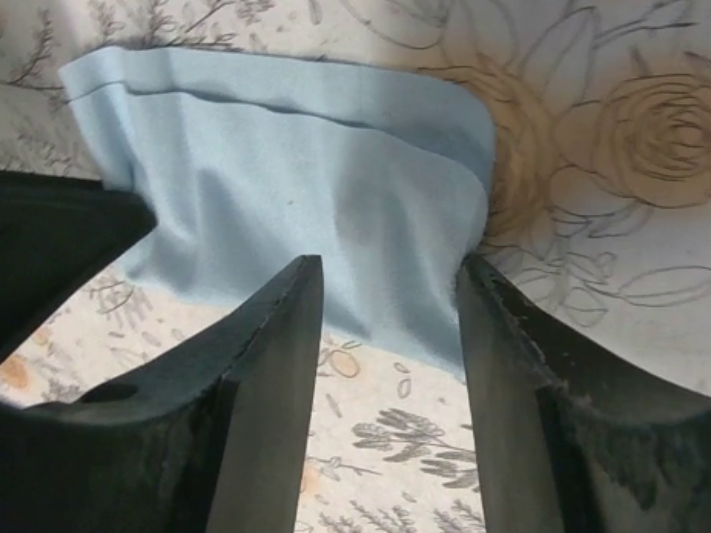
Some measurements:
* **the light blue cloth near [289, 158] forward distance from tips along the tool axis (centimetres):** 2.6
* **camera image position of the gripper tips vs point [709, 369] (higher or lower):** higher
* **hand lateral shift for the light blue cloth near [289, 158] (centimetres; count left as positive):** 2.4
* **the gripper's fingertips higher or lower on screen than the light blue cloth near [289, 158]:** lower
